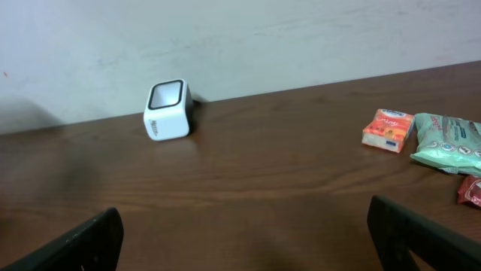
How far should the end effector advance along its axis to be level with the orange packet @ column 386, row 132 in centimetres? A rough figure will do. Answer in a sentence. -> In the gripper's forward direction, the gap from the tips to the orange packet @ column 386, row 132 measures 25 cm.
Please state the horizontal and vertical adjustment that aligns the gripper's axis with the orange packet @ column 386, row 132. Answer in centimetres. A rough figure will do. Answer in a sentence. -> The sideways and vertical offset from the gripper's axis to the orange packet @ column 386, row 132 is 21 cm to the right and 7 cm down.
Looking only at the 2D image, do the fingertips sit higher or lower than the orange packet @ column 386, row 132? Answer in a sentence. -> The fingertips are lower in the 2D image.
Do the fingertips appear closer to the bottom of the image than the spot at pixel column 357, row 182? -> Yes.
